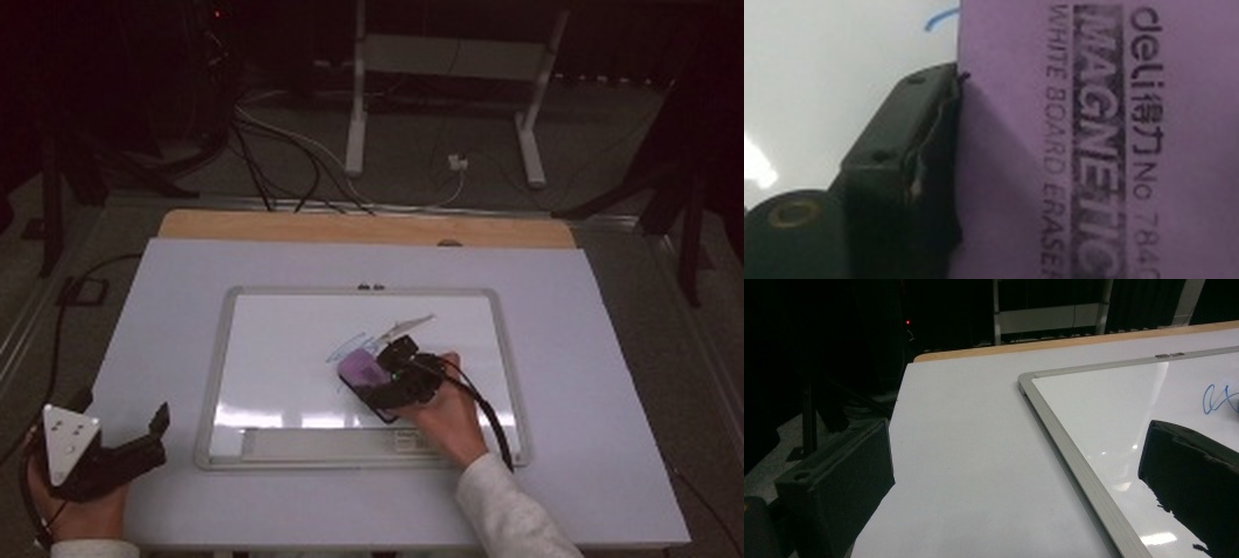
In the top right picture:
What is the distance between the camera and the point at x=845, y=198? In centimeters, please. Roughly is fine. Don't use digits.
Seven centimetres
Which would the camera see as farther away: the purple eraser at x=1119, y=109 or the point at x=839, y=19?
The point at x=839, y=19
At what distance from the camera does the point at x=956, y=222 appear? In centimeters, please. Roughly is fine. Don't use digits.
Nine centimetres
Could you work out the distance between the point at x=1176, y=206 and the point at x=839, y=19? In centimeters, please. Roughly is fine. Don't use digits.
Nine centimetres
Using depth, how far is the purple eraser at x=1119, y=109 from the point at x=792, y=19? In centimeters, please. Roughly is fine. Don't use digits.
Nine centimetres
